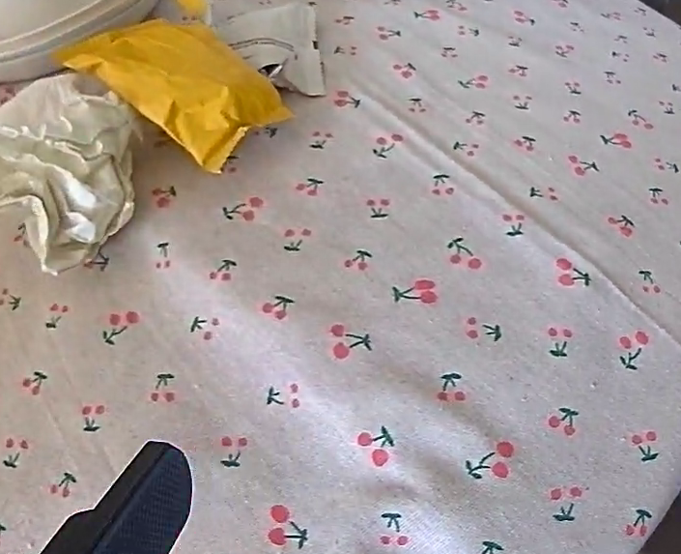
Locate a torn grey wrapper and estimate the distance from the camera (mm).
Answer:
(276,42), 308 mm

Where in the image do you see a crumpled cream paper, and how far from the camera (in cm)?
(59,177), 22.8 cm

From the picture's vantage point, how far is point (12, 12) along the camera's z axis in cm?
27.7

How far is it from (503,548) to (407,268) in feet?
0.385

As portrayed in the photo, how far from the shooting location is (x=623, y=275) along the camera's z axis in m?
0.235

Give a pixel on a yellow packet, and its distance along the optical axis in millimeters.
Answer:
(180, 90), 255 millimeters

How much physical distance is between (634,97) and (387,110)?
15.2cm

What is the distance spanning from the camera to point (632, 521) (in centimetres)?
17.6

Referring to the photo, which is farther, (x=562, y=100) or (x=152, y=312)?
(x=562, y=100)

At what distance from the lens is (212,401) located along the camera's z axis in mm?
218

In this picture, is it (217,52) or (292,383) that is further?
(217,52)

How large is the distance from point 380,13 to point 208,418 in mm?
274

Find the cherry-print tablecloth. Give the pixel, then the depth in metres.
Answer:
[421,245], 0.249 metres

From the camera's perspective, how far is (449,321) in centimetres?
22.7

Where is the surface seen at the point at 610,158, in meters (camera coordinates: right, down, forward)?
(0.139, -0.063, 0.281)

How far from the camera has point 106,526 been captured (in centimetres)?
8.3

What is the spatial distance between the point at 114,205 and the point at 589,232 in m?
0.208

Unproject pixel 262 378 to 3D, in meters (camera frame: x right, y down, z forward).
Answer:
(-0.030, 0.038, 0.222)

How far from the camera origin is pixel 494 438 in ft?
0.647

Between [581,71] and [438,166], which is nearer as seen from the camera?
[438,166]

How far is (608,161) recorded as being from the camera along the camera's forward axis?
279 mm
